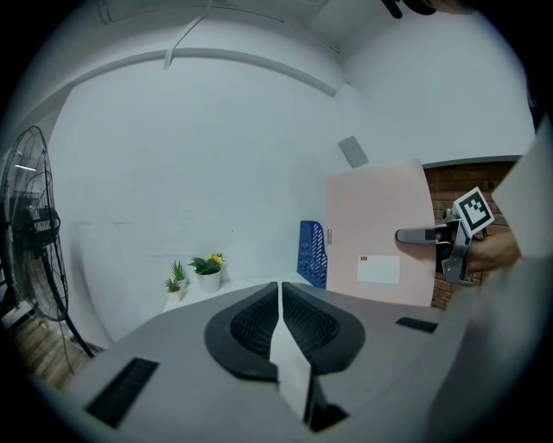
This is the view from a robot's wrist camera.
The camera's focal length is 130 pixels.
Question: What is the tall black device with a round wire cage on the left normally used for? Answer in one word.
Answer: Cooling

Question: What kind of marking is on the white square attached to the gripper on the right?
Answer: Black-and-white square marker pattern

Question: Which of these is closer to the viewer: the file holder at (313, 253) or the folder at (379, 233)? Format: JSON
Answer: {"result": "folder"}

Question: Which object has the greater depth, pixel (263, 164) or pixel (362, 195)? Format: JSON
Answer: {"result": "pixel (263, 164)"}

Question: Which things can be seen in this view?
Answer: A black standing fan, small potted plants, a blue holder with holes, a pale pink folder-like item, a grey table and grippers.

